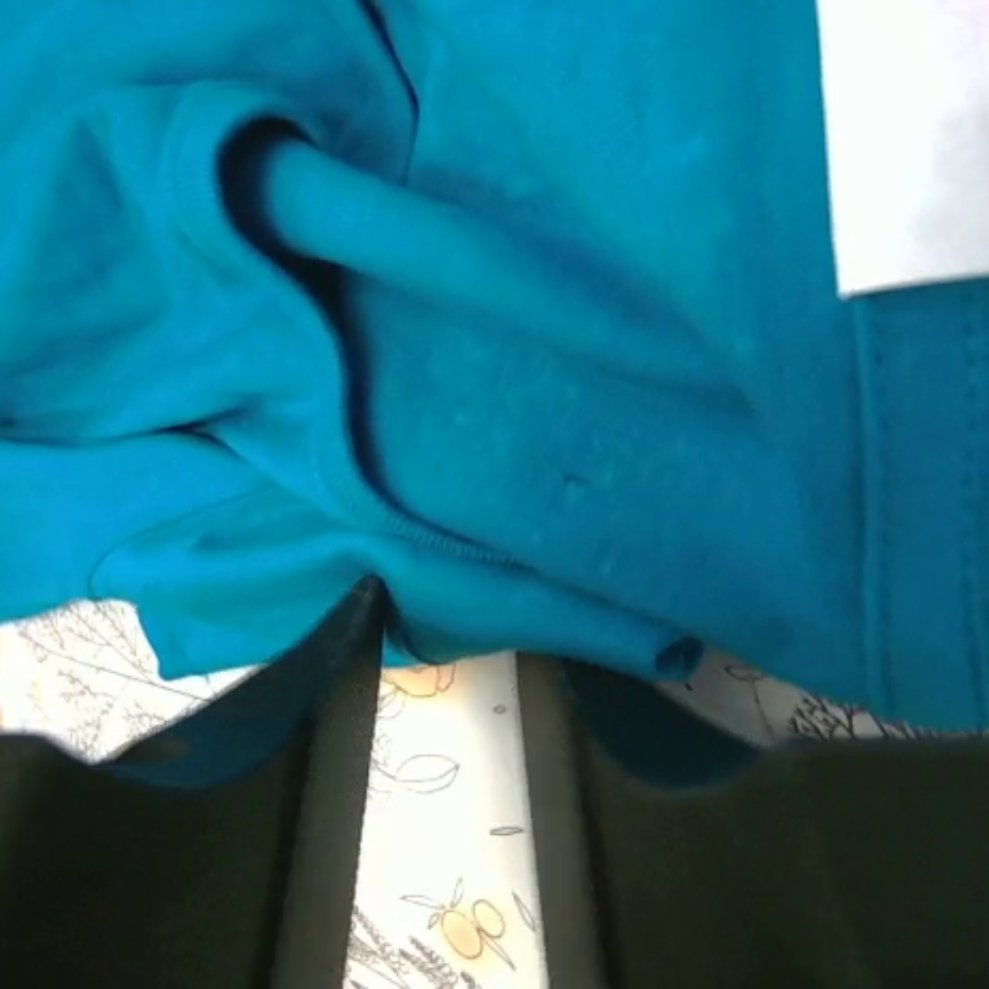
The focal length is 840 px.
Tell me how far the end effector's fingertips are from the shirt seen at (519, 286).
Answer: The shirt seen at (519, 286) is 0.067 metres away.
